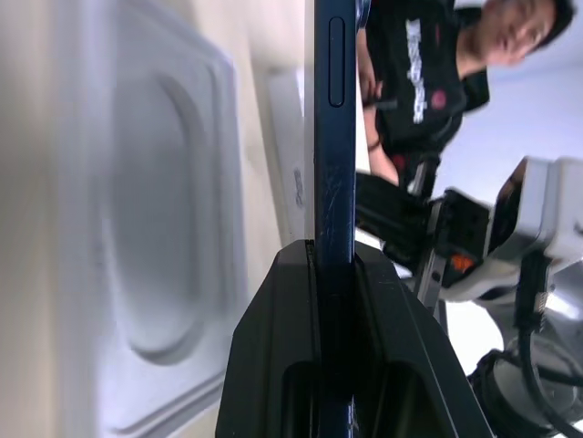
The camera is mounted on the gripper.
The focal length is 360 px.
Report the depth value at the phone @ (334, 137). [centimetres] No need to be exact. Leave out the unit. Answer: 8
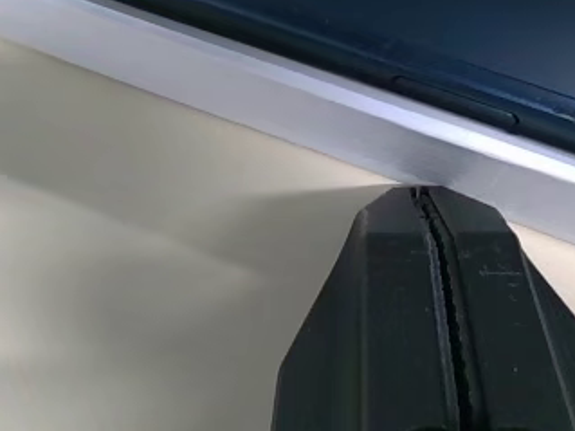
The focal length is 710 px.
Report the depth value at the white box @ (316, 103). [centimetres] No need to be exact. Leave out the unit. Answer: 9
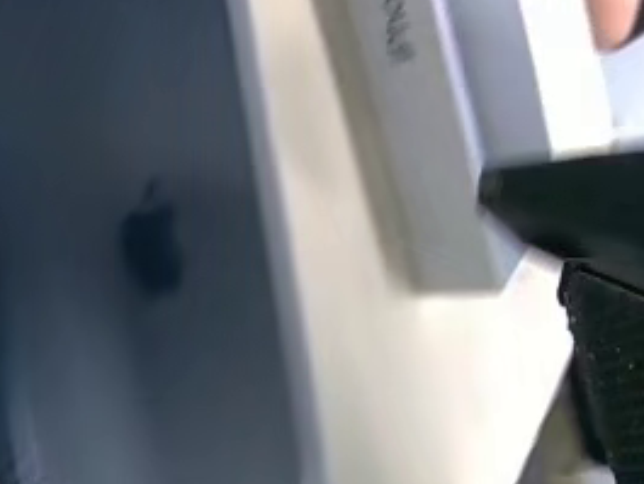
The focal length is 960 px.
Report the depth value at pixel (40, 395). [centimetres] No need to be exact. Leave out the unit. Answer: 12
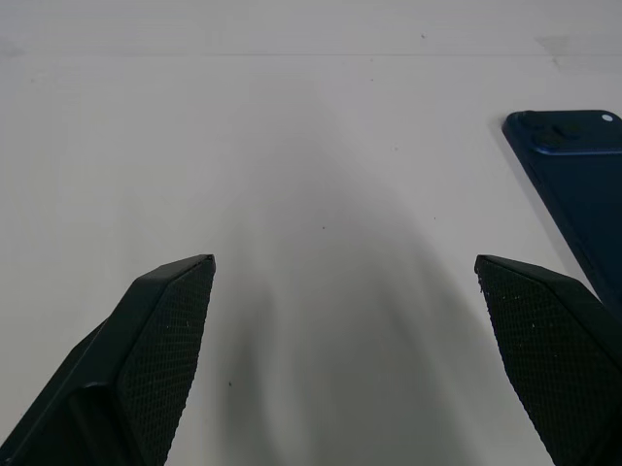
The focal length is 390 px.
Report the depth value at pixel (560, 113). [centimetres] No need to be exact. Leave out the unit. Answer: 23
